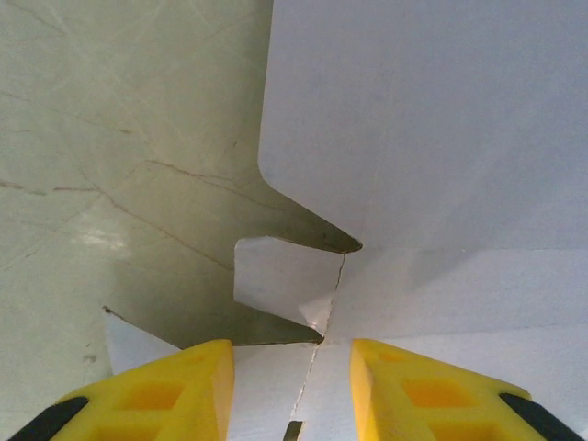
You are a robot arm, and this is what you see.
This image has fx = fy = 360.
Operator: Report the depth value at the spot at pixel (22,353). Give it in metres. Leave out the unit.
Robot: 0.110
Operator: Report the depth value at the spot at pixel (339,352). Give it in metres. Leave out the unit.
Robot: 0.126
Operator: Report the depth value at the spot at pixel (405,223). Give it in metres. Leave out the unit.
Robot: 0.118
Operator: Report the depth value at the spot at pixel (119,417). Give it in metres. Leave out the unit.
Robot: 0.058
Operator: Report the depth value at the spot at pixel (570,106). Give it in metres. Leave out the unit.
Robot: 0.114
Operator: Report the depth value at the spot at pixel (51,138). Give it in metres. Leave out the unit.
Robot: 0.085
